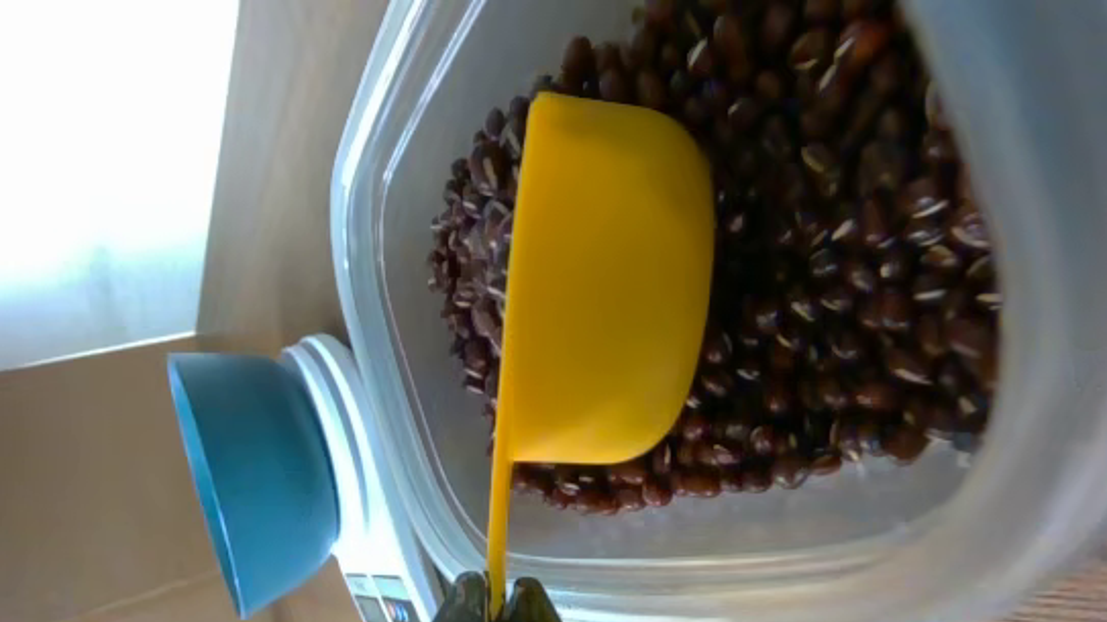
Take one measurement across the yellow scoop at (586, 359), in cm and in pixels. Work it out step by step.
Actual size: about 3.2 cm
Endpoints: (501, 352), (694, 370)
Size in the image = sqrt((694 - 501)^2 + (370 - 352)^2) = 194 px
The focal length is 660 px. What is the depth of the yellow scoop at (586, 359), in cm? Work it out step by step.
Depth = focal length * actual size / size in the image = 660 * 3.2 / 194 = 10.9 cm
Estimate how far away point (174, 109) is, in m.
0.586
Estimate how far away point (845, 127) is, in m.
0.096
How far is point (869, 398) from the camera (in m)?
0.102
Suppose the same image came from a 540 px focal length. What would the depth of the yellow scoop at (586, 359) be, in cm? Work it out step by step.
Depth = focal length * actual size / size in the image = 540 * 3.2 / 194 = 8.9 cm
